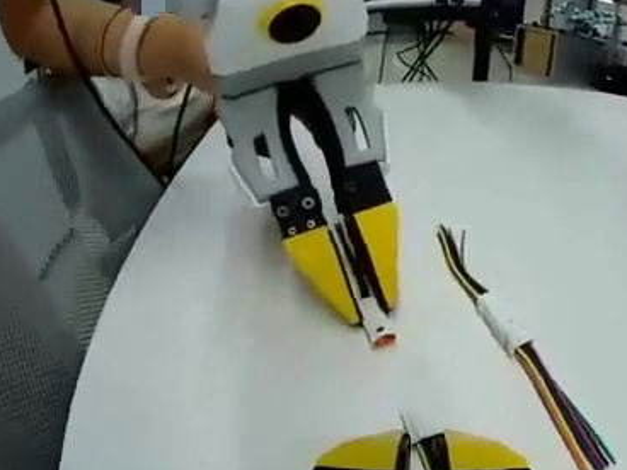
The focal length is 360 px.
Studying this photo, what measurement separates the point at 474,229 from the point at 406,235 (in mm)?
45

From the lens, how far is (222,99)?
18.0 cm

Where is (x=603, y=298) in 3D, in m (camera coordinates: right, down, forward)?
(0.154, 0.032, 0.145)

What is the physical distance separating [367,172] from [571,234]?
0.15m

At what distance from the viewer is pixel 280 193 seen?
0.17m

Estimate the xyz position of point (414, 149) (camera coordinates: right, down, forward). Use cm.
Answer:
(9.3, -8.3, 32.6)

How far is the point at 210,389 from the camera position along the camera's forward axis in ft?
0.51

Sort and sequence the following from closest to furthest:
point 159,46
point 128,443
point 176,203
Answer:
point 128,443, point 159,46, point 176,203

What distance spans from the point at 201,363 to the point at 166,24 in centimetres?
22.8

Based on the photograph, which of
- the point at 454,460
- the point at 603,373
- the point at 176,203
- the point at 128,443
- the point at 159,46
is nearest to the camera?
the point at 454,460

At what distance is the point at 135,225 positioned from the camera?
29.8 cm

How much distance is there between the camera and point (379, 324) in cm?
16.4

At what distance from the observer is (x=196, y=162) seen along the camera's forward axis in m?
0.39

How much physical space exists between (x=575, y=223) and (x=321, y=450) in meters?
0.22

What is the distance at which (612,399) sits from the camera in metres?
0.10

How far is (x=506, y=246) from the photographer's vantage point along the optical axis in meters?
0.19

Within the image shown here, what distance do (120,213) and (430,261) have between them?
0.859 ft

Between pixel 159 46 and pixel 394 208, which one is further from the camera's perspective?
pixel 159 46

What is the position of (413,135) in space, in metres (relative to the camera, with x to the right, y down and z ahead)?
(0.099, -0.105, 0.355)

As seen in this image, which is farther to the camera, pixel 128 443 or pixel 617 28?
pixel 617 28

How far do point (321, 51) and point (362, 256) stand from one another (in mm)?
104

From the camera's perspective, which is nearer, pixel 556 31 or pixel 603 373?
pixel 603 373

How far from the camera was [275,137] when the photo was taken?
0.18 metres
